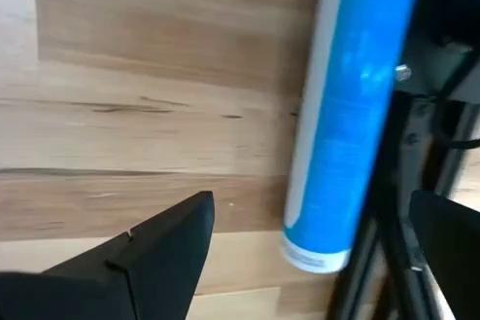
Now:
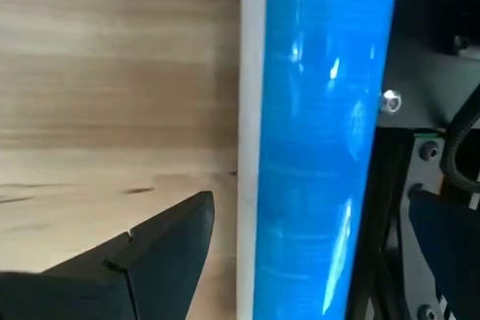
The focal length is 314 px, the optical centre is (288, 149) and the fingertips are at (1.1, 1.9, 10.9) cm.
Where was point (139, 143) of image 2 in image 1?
[238, 84]
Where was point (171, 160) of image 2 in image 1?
[255, 98]
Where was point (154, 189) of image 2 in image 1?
[244, 117]
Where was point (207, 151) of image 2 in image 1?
[277, 96]
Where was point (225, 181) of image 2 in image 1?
[287, 118]
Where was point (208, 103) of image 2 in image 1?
[280, 63]
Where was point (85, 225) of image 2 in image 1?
[200, 135]
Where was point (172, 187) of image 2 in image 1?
[254, 117]
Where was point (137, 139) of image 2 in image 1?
[237, 82]
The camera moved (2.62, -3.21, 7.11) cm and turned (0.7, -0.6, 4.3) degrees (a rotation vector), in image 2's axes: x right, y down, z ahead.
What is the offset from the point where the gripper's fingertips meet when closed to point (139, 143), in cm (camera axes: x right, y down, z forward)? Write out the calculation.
Same point in image 1: (238, 84)
Lens distortion: small
With the camera's turn undone = (238, 84) rotated by (-0.7, 0.6, -4.3) degrees = (237, 92)
Shift in x = 237 - 139 = 98 px
Pixels from centre = 237 - 288 = -51 px
Depth = (focal length · move right - pixels from centre · move ahead) / shift = (314 · 2.62 - (-51) · 7.11) / 98 = (822.68 - (-362.61)) / 98 = 1185.29 / 98 = 12.1 cm
Right of the camera = (x - centre x) · depth / focal length = (139 - 288) · 12.1 / 314 = -5.7 cm
Down from the camera = (y - centre y) · depth / focal length = (143 - 149) · 12.1 / 314 = -0.2 cm
Offset = (right, down, depth) - fingertips = (-5.7, -0.2, 12.1) - (1.1, 1.9, 10.9) = (-6.8, -2.1, 1.2) cm
Between the fingers? no
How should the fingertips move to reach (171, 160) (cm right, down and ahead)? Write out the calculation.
Same point in image 1: (255, 98)
Lens distortion: small
With the camera's turn undone = (255, 98) rotated by (-0.7, 0.6, -4.3) degrees = (255, 104)
Shift in x = 255 - 171 = 84 px
Pixels from centre = 255 - 288 = -33 px
Depth = (focal length · move right - pixels from centre · move ahead) / shift = (314 · 2.62 - (-33) · 7.11) / 84 = (822.68 - (-234.63)) / 84 = 1057.31 / 84 = 12.6 cm
Right of the camera = (x - centre x) · depth / focal length = (171 - 288) · 12.6 / 314 = -4.7 cm
Down from the camera = (y - centre y) · depth / focal length = (160 - 149) · 12.6 / 314 = 0.4 cm
Offset = (right, down, depth) - fingertips = (-4.7, 0.4, 12.6) - (1.1, 1.9, 10.9) = (-5.8, -1.5, 1.7) cm
Between the fingers? no
